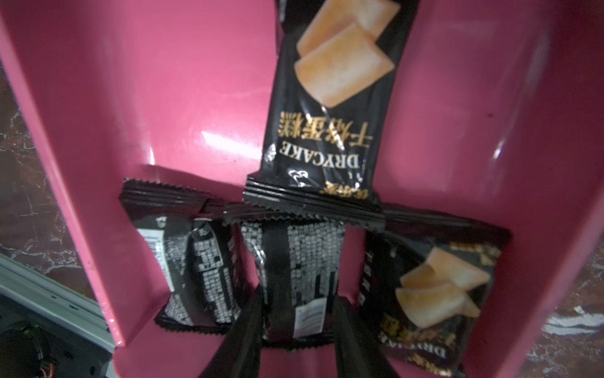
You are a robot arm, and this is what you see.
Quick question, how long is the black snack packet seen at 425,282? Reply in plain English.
Probably 0.066m.

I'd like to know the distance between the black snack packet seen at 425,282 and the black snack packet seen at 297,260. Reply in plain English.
I'd say 0.048m.

